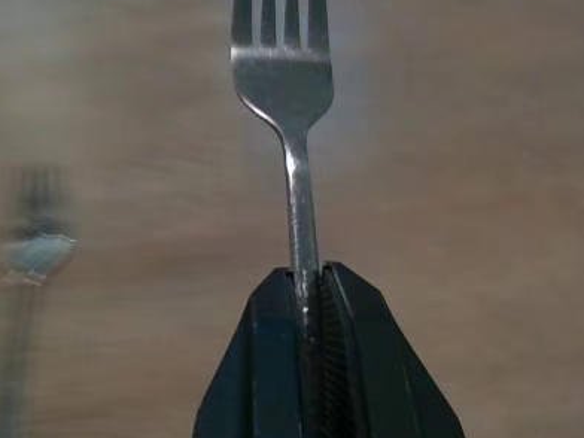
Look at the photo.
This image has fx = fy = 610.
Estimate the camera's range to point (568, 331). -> 16.2 centimeters, roughly.
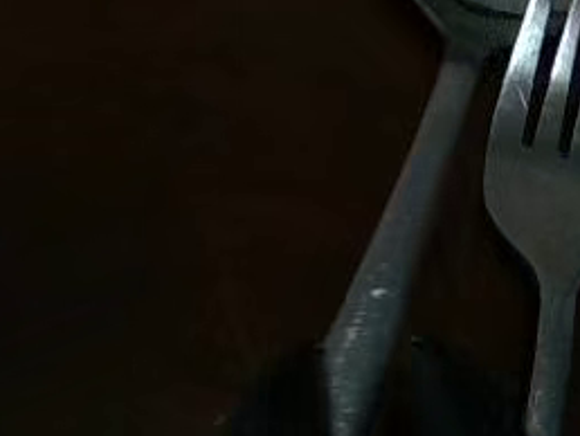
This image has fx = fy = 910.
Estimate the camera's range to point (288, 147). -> 13.1 centimeters, roughly.
